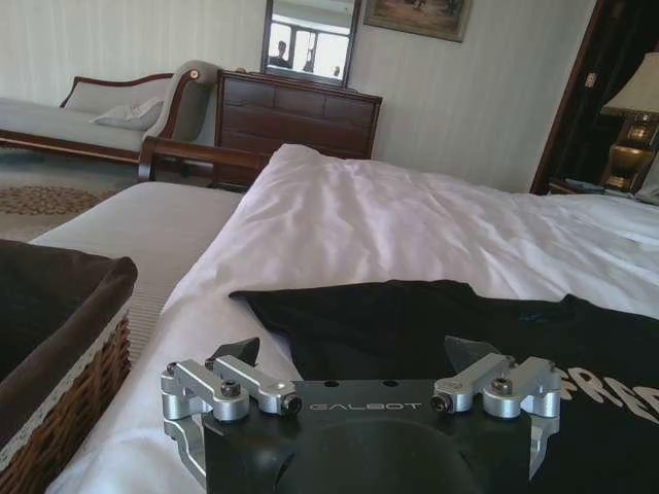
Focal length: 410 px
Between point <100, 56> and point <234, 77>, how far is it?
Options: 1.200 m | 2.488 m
1.200 m
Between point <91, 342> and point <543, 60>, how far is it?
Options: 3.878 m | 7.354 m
3.878 m
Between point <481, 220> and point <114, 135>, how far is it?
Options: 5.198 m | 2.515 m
2.515 m
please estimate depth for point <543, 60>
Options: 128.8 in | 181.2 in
128.8 in
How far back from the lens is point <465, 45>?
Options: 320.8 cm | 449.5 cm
320.8 cm
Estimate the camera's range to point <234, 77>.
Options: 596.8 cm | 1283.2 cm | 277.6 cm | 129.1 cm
277.6 cm
